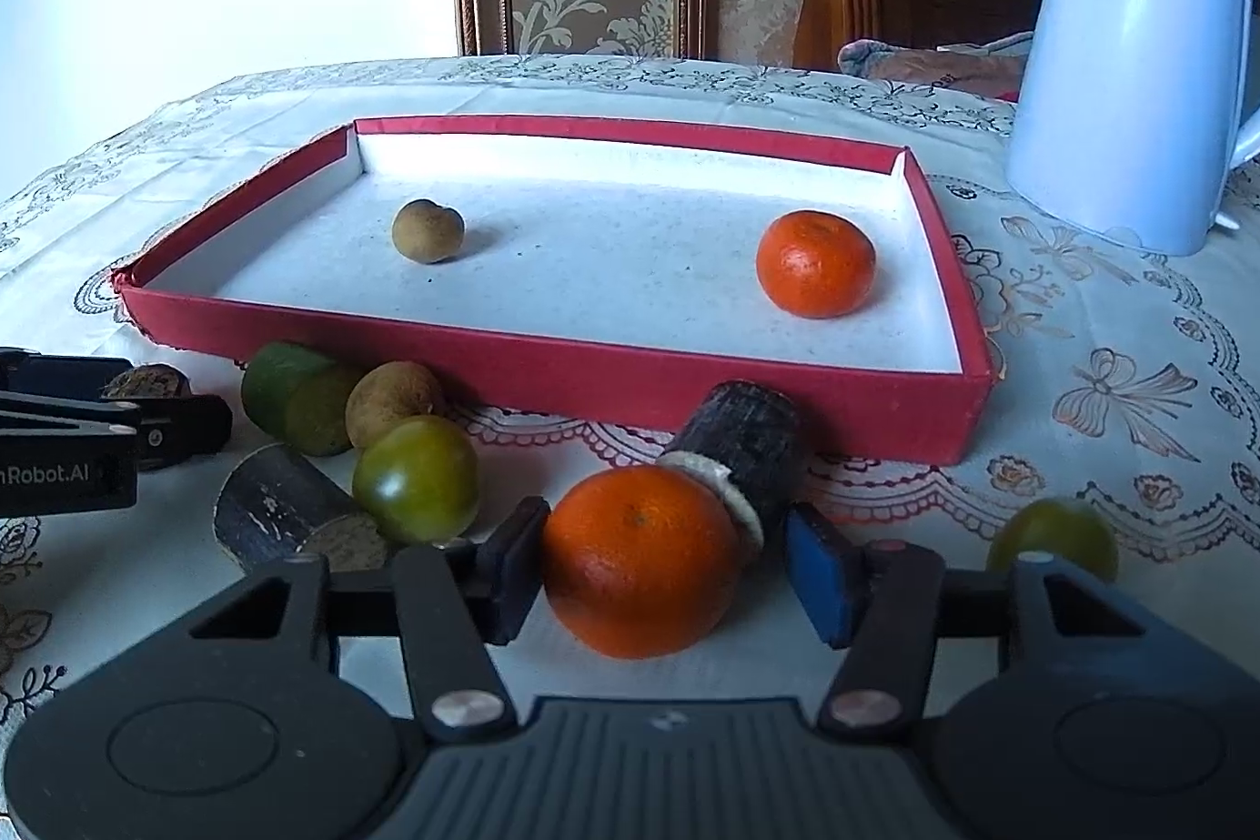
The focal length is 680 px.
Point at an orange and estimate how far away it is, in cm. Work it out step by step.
Position in the image: (815, 262)
Edge pixels: (755, 264), (876, 264)
Size in pixels = 876 − 755 = 121 px
Physical size ≈ 4.4 cm
Distance = focal length × physical size ÷ size in pixels = 680 × 4.4 ÷ 121 = 24.7 cm
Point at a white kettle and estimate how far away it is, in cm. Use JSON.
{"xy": [1152, 92], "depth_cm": 28.3}
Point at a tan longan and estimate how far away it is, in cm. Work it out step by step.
Position in the image: (428, 230)
Edge pixels: (417, 262), (437, 203)
Size in pixels = √((437 − 417)² + (262 − 203)²) = 62 px
Physical size ≈ 2.6 cm
Distance = focal length × physical size ÷ size in pixels = 680 × 2.6 ÷ 62 = 28.5 cm
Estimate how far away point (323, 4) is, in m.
0.803
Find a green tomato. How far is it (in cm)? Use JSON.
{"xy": [417, 480], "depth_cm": 14.9}
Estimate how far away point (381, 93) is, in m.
0.542
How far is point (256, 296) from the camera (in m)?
0.259
